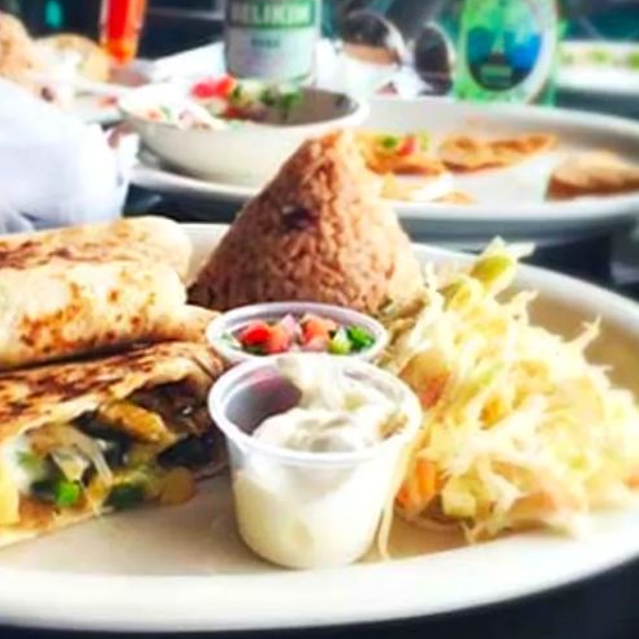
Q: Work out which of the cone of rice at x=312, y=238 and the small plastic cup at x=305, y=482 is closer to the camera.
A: The small plastic cup
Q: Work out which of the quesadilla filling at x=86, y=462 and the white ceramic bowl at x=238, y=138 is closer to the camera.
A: The quesadilla filling
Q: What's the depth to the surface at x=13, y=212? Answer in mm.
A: 902 mm
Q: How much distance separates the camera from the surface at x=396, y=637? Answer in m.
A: 0.625 m
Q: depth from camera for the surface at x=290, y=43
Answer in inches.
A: 44.3 in
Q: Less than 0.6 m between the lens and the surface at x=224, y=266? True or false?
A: False
